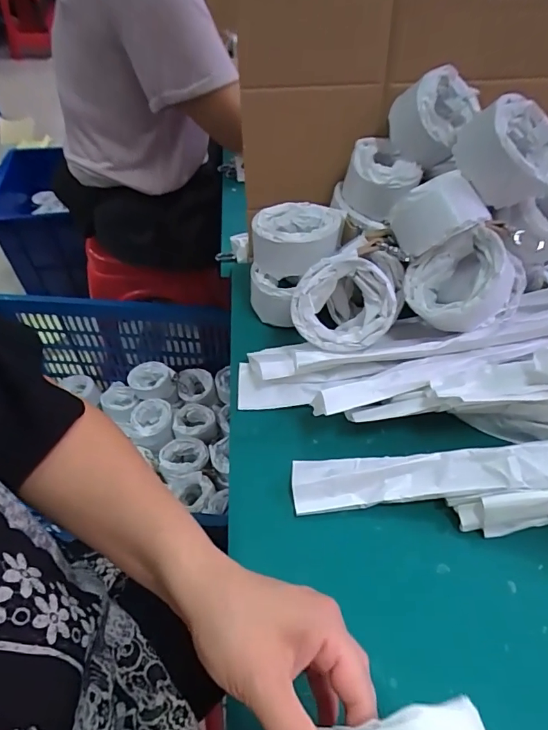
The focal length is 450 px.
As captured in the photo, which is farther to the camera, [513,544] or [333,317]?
[333,317]

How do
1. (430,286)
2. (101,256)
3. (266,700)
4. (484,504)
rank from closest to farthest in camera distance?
(266,700), (484,504), (430,286), (101,256)

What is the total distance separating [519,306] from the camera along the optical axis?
52.8 cm

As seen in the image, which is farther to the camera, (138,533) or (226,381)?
(226,381)

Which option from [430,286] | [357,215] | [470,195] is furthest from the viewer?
[357,215]

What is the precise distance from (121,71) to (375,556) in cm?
80.2

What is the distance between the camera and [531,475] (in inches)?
14.49

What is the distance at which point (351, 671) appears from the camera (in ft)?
0.750

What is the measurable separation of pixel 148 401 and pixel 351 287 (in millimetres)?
730

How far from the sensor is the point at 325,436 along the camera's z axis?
44.2cm

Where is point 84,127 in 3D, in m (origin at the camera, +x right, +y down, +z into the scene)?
(-0.345, -0.433, 0.818)

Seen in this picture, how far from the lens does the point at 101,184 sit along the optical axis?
0.842 metres

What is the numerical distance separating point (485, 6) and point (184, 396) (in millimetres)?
899

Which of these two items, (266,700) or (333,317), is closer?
(266,700)

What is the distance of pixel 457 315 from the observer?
0.438 meters

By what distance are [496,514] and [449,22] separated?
55.1 cm

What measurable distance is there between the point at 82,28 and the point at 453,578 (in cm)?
95.6

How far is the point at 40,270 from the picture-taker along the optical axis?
4.958ft

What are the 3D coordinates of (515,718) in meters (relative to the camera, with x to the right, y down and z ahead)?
(0.167, 0.245, 0.311)

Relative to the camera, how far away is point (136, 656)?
1.277ft

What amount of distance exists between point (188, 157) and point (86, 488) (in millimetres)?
1008

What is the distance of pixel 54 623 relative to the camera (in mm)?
225

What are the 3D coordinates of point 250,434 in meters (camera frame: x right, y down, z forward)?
(-0.023, 0.069, 0.448)
